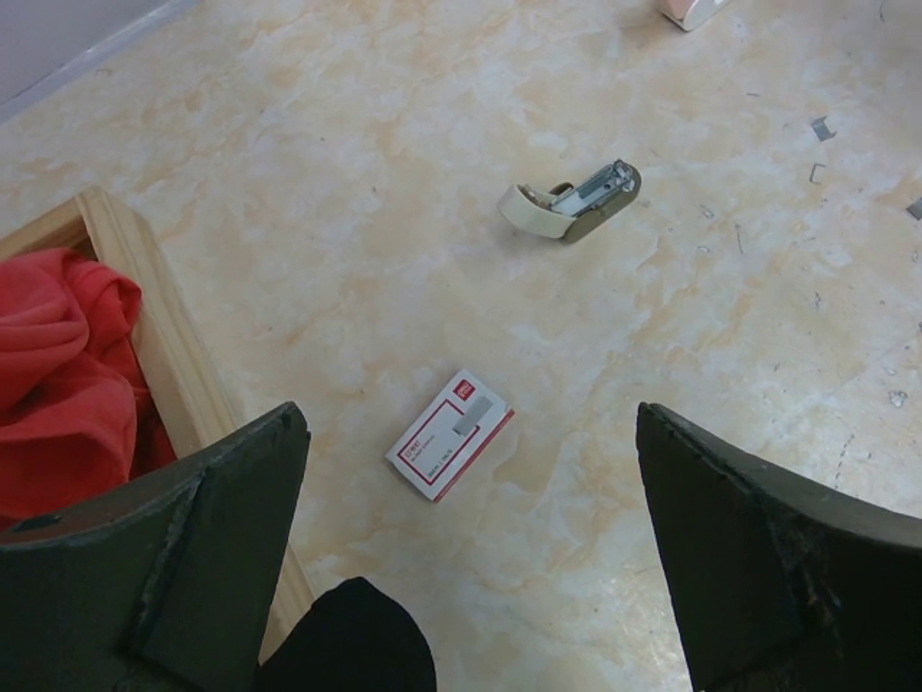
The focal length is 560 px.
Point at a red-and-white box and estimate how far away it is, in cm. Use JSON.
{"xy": [466, 417], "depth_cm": 31.9}
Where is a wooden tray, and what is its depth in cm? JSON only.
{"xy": [94, 224], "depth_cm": 34.5}
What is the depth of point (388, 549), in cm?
31.6
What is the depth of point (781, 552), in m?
0.08
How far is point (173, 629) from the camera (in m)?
0.08
